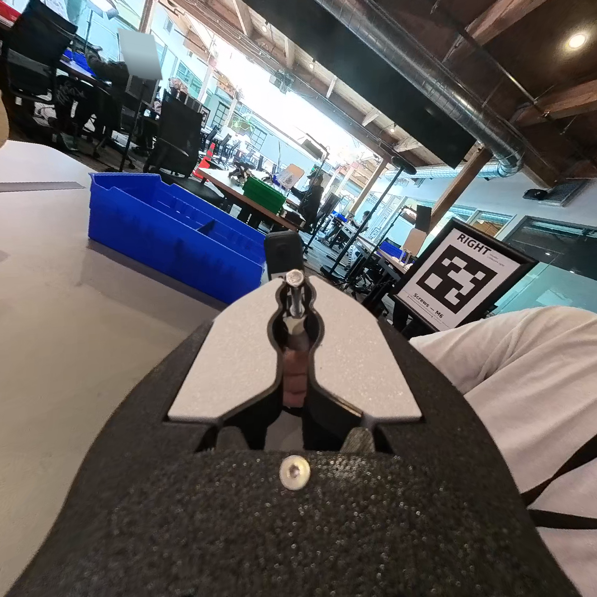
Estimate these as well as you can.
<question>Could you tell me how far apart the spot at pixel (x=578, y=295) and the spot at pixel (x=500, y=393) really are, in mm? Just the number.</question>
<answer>4250</answer>
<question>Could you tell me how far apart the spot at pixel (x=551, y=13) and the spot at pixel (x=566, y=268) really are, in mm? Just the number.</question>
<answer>2761</answer>
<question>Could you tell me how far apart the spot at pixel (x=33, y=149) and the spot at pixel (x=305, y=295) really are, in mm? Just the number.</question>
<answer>814</answer>
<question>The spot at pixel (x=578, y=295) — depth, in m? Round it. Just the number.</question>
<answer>3.14</answer>
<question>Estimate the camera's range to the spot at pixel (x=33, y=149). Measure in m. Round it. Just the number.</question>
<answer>0.56</answer>
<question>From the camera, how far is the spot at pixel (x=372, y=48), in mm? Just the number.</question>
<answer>2967</answer>
